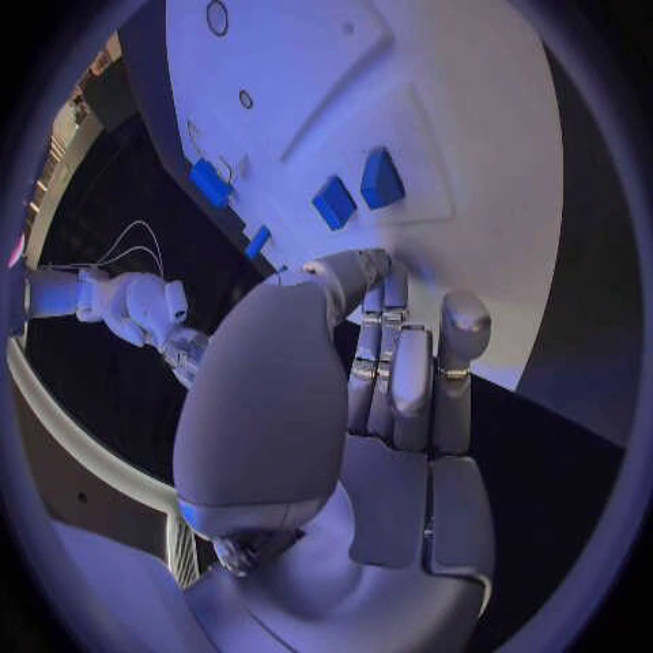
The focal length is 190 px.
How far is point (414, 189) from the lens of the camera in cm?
7.2

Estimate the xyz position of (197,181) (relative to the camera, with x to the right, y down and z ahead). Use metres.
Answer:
(-0.175, -0.156, 0.185)

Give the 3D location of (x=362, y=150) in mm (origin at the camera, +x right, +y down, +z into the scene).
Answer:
(17, -69, 74)

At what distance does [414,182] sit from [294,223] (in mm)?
139

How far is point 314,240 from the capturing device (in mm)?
185

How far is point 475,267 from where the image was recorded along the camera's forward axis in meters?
0.08

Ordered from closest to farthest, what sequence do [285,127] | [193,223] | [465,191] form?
1. [465,191]
2. [285,127]
3. [193,223]

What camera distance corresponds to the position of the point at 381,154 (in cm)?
6.6

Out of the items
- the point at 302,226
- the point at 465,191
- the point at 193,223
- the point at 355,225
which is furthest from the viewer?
the point at 193,223

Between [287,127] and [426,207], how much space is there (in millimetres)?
87

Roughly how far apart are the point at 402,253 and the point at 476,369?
0.14 m

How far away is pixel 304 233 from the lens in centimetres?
18.8

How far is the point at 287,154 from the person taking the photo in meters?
0.11

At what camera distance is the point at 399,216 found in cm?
9.0

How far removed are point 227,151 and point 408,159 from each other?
0.526ft

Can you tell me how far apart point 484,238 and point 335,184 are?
8.4 cm

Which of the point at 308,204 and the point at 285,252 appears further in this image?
the point at 285,252

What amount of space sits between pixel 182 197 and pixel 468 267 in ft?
2.63

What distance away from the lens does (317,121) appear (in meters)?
0.08

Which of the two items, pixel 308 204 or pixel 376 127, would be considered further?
pixel 308 204

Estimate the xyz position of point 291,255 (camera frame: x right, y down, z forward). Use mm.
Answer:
(-50, -79, 251)

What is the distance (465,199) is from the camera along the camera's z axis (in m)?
0.06

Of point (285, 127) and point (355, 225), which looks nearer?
point (285, 127)
